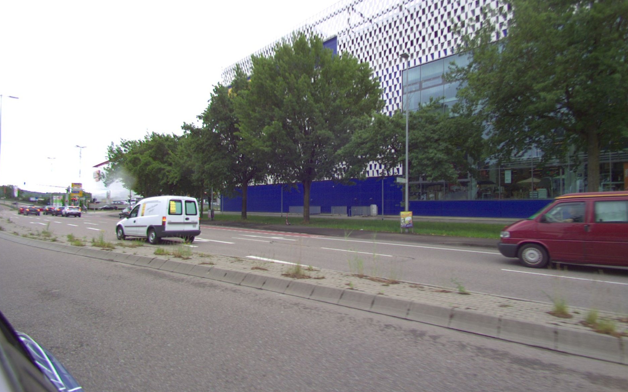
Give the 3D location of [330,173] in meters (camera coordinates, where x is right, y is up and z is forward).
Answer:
(1.25, 1.72, 26.27)

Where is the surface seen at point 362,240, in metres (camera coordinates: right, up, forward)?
(2.43, -2.17, 16.62)

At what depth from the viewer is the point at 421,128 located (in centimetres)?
2088

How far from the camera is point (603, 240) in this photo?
7.66 m

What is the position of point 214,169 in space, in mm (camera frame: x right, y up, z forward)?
(-10636, 2780, 35427)

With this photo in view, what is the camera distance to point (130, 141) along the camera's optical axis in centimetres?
5690

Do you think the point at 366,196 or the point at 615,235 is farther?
the point at 366,196

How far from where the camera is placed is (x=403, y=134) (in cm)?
2067

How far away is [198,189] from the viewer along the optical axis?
4986 centimetres

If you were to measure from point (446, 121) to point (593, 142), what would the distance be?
8.89m

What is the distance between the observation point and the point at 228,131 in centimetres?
3417

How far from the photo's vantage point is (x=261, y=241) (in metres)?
15.1

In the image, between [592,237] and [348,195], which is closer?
[592,237]

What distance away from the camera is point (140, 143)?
57.1m

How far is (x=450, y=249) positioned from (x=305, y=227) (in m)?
16.6

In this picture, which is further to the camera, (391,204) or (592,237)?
(391,204)

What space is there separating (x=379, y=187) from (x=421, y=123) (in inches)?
759

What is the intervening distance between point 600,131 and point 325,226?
18.3m

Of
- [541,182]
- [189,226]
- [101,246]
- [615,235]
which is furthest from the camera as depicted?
[541,182]

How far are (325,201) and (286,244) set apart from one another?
112 ft

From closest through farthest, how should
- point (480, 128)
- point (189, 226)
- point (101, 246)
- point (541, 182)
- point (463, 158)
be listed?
point (101, 246) < point (189, 226) < point (480, 128) < point (463, 158) < point (541, 182)

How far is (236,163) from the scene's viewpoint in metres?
39.5

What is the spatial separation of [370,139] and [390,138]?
140 cm
